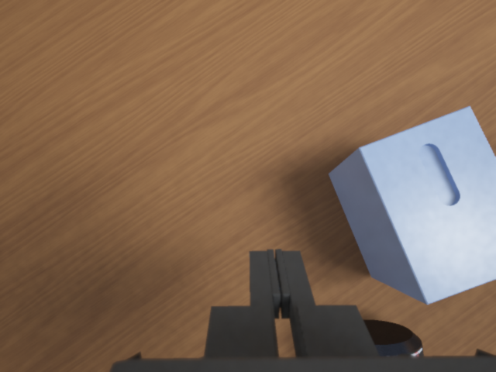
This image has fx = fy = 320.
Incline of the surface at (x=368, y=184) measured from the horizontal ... 90 degrees
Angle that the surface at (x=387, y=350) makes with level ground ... 45 degrees
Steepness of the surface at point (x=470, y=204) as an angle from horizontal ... 0 degrees
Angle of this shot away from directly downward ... 8 degrees
